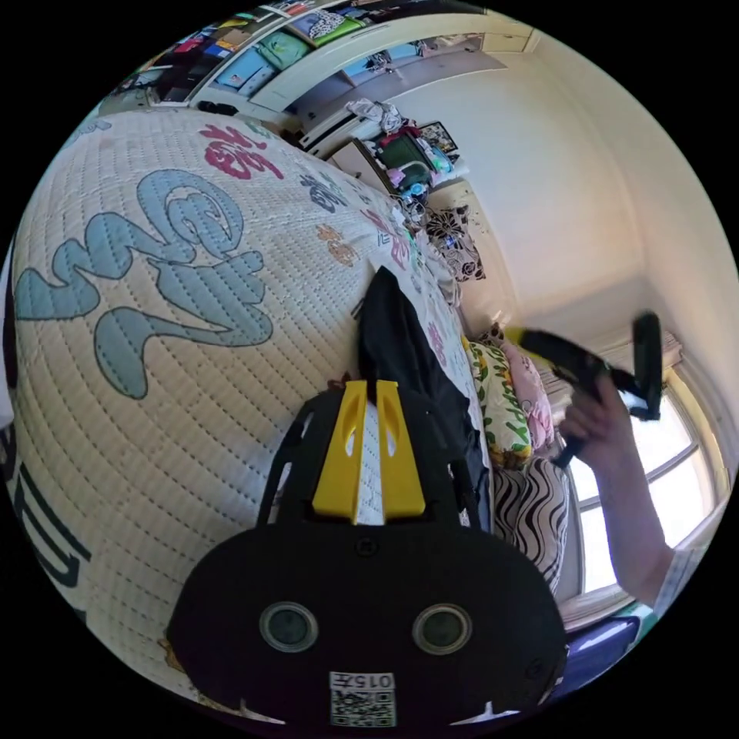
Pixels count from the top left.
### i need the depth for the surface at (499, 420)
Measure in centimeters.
Somewhere near 144.2 centimeters.

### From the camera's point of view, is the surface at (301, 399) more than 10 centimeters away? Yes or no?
Yes.

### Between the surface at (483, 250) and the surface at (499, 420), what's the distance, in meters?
About 1.866 meters apart.

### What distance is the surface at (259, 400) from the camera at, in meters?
That's 0.153 meters.

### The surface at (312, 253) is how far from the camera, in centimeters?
About 25.1 centimeters from the camera.

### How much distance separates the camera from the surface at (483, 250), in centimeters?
200.6 centimeters from the camera.

